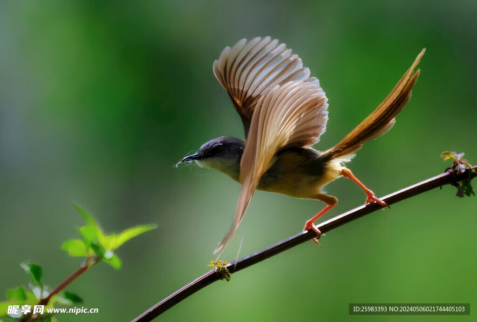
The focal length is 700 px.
- please estimate depth for the green leaf @ (131, 234)
Round it.
- The camera is 16 cm from the green leaf @ (131, 234).
